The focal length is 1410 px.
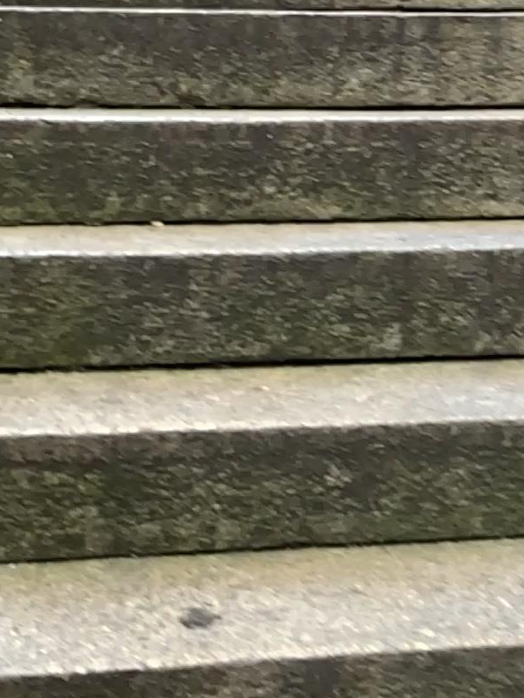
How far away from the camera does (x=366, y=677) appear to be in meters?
1.46

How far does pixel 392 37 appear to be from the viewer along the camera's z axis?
105 inches

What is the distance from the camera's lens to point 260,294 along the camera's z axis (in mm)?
2000

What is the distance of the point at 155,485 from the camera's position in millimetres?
1701

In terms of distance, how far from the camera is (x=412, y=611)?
5.11ft

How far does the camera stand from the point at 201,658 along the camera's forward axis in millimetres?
1445

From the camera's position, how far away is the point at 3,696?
4.56ft

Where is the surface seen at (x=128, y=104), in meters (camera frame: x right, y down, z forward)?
(-0.22, -0.41, 2.36)

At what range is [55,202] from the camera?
2.15 metres

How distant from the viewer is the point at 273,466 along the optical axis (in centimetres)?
173
